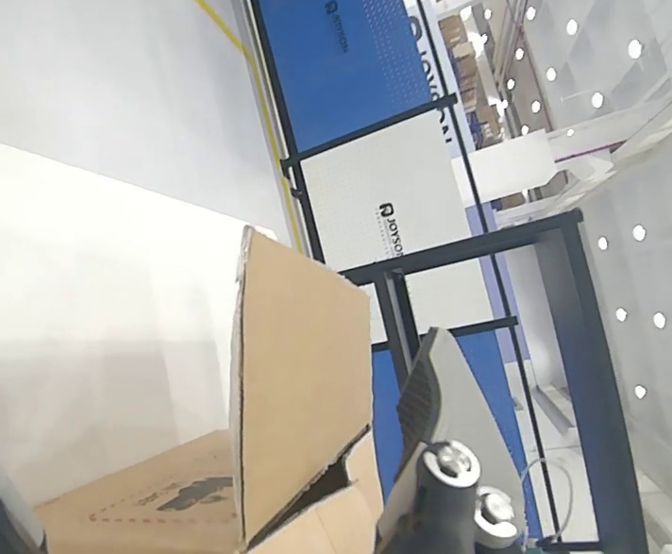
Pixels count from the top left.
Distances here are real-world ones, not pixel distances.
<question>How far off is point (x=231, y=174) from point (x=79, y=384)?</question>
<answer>Estimated: 226.2 cm.</answer>
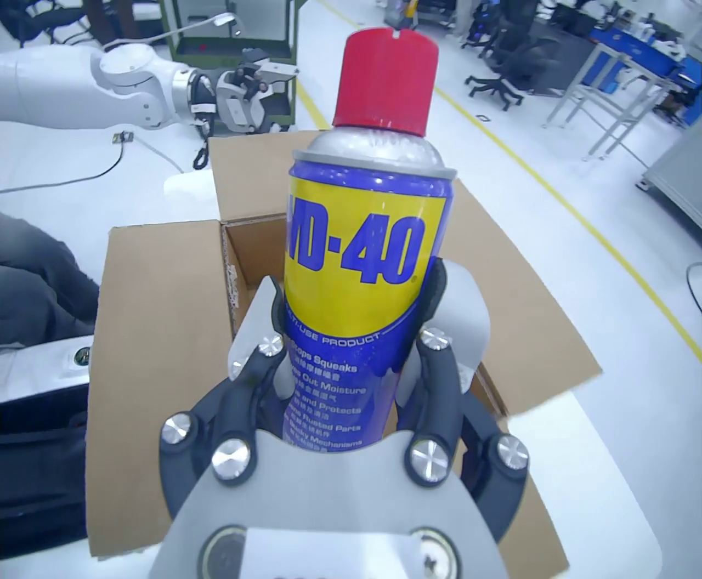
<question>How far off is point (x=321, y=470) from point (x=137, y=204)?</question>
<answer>Estimated: 152.6 cm.</answer>
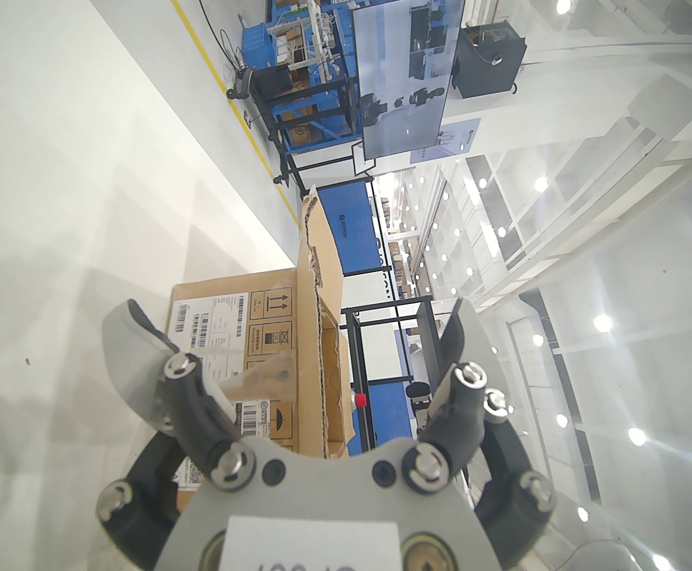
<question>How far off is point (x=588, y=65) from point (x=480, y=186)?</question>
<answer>Estimated: 213.8 cm.</answer>
